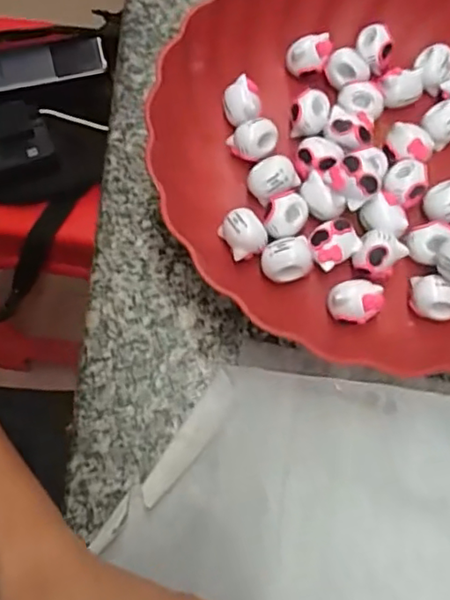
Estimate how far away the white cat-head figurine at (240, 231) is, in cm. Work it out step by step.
Edge pixels: (229, 211), (256, 255)
Physical size: about 2.7 cm
Size in the image = sqrt((256 - 229)^2 + (255 - 211)^2) = 52 px
Focal length: about 580 px
Distance = focal length * physical size / size in the image = 580 * 2.7 / 52 = 30.1 cm
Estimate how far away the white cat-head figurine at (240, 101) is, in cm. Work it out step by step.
Edge pixels: (242, 74), (242, 124)
Physical size: about 2.9 cm
Size in the image = 124 - 74 = 50 px
Distance = focal length * physical size / size in the image = 580 * 2.9 / 50 = 33.6 cm
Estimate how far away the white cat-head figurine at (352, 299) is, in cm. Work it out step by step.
Edge pixels: (326, 301), (384, 301)
Physical size: about 2.9 cm
Size in the image = 384 - 326 = 58 px
Distance = focal length * physical size / size in the image = 580 * 2.9 / 58 = 29.0 cm
